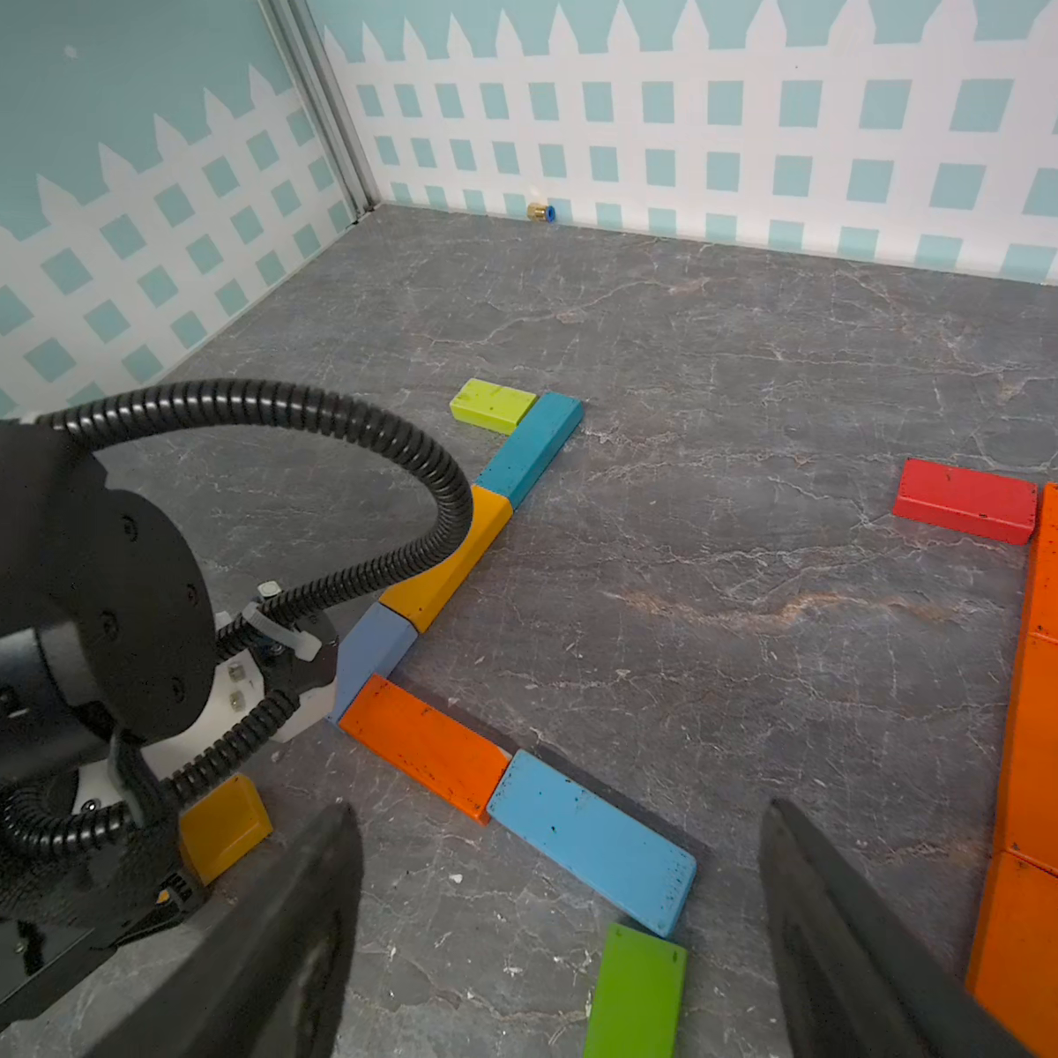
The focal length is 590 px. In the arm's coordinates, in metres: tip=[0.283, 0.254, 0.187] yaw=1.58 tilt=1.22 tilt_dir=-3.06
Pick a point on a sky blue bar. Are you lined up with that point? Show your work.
Sky blue bar: pixel (590, 839)
Going straight down, the gripper lands at: (648, 992)
Error right in the picture ≈ -0.020 m
Error up in the picture ≈ 0.047 m
Picture right, in the arm's axes = (cos(yaw), sin(yaw)) = (cos(1.58), sin(1.58)) = (-0.009, 1.000)
Picture up, in the arm's axes = (-sin(yaw), cos(yaw)) = (-1.000, -0.009)
Move = error right × picture right + error up × picture up = -0.020 × (-0.009, 1.000) + 0.047 × (-1.000, -0.009) = (-0.047, -0.020) m
New position = tip + move = (0.283, 0.254) + (-0.047, -0.020) = (0.236, 0.234) m
Length of the move = √((-0.047)² + (-0.020)²) = 0.051 m
Lined up (within 0.02 m)? 0.051 ≥ 0.02, so no
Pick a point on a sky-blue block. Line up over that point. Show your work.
Sky-blue block: pixel (543, 431)
Going straight down, the gripper lands at: (648, 992)
Error right in the picture ≈ -0.043 m
Error up in the picture ≈ 0.279 m
Picture right, in the arm's axes = (cos(yaw), sin(yaw)) = (cos(1.58), sin(1.58)) = (-0.009, 1.000)
Picture up, in the arm's axes = (-sin(yaw), cos(yaw)) = (-1.000, -0.009)
Move = error right × picture right + error up × picture up = -0.043 × (-0.009, 1.000) + 0.279 × (-1.000, -0.009) = (-0.279, -0.046) m
New position = tip + move = (0.283, 0.254) + (-0.279, -0.046) = (0.004, 0.208) m
Length of the move = √((-0.279)² + (-0.046)²) = 0.283 m
Lined up before the move (within 0.02 m)? 0.283 ≥ 0.02, so no
